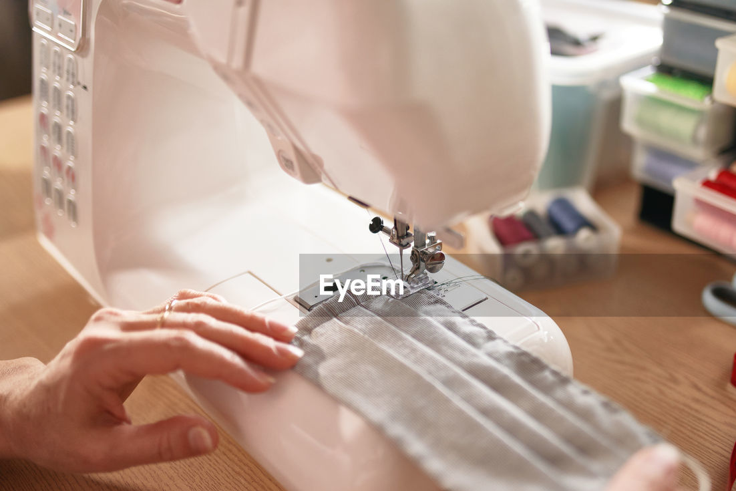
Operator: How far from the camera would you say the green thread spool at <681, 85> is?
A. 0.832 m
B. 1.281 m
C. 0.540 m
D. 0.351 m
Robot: A. 0.832 m
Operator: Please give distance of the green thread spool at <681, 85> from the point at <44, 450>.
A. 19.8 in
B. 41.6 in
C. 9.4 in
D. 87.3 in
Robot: A. 19.8 in
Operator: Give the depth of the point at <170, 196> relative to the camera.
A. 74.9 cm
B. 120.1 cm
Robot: A. 74.9 cm
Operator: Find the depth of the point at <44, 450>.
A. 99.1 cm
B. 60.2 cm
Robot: B. 60.2 cm
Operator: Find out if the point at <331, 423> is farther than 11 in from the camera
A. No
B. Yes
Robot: B. Yes
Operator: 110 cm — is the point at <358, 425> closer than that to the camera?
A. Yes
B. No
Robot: A. Yes
